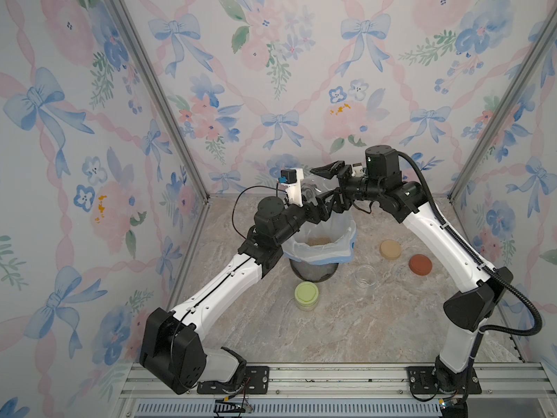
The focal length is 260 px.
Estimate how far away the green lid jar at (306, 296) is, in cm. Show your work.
Real span ≈ 10.1 cm
Edges: (306, 281), (306, 311)
Span in pixels = 311 − 281 = 30 px
Distance = focal length × real span ÷ span in pixels = 260 × 10.1 ÷ 30 = 87.5 cm
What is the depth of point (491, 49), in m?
0.799
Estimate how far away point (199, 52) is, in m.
0.803
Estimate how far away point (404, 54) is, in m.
0.819
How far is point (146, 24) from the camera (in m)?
0.747
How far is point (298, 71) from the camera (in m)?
0.854
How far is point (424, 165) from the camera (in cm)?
114.5
